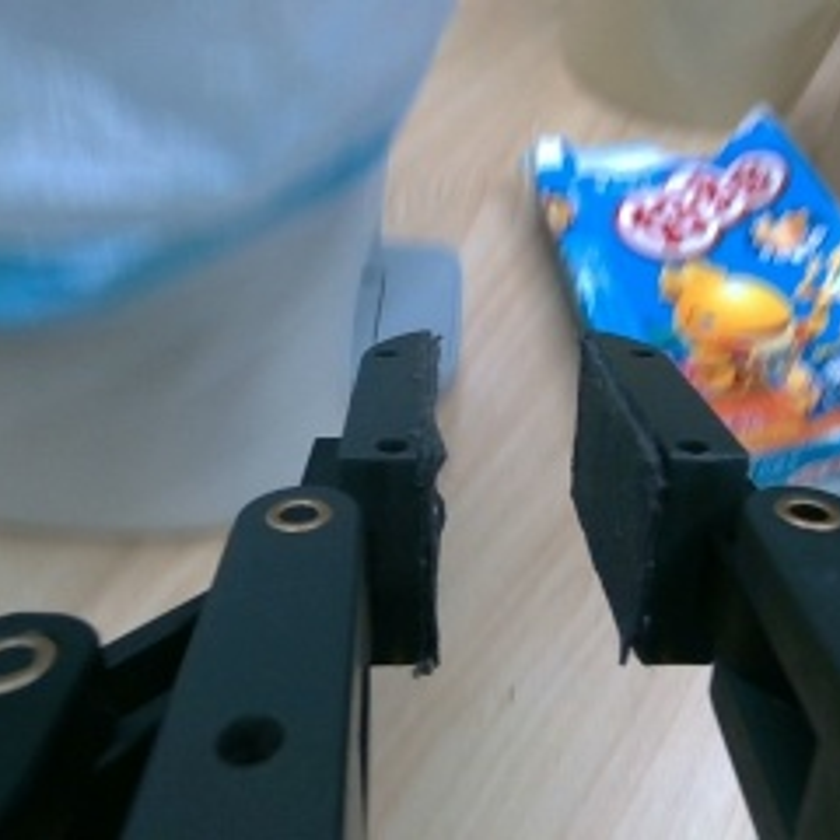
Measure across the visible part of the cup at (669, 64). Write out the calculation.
Real span ≈ 12.3 cm
Opposite edges: (568, 64), (817, 64)
Span in the image = 817 - 568 = 249 px
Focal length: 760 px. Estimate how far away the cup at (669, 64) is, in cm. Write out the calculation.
Distance from the camera = focal length × real span / span in the image = 760 × 12.3 / 249 = 37.5 cm
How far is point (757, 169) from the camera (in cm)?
31.7
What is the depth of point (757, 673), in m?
0.08
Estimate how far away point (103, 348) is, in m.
0.16
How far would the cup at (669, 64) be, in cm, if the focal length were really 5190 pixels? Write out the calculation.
Distance from the camera = focal length × real span / span in the image = 5190 × 12.3 / 249 = 256.4 cm
